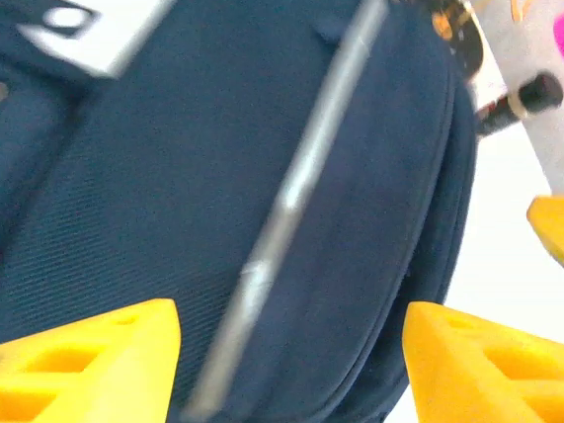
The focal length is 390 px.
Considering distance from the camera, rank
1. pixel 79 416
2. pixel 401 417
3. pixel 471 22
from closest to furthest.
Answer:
pixel 79 416 < pixel 401 417 < pixel 471 22

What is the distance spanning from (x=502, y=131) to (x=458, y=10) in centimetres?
17.9

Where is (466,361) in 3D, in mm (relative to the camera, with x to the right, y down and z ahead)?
(31, 25, 65)

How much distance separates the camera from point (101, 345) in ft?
0.235

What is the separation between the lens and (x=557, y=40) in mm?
354

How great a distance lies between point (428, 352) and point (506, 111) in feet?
1.458

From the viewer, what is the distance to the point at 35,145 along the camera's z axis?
0.628ft

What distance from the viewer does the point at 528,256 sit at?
1.564ft

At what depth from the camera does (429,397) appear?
0.080 meters

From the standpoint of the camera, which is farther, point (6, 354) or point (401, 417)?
point (401, 417)

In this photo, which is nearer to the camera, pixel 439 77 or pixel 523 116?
pixel 439 77

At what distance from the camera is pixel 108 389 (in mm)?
63

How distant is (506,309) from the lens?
43.4cm

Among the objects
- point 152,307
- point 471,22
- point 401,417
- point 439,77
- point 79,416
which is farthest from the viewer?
point 471,22

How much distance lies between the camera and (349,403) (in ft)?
0.604

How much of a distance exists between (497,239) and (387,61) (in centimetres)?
33.9

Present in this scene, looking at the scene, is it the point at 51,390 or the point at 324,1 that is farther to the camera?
the point at 324,1

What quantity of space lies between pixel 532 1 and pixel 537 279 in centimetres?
40.3

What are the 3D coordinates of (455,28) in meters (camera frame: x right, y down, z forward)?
(0.234, -0.247, 0.507)

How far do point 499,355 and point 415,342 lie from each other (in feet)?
0.068

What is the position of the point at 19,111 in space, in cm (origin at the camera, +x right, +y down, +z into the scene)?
(-13.1, -5.0, 19.2)

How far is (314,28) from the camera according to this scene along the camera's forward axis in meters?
0.221
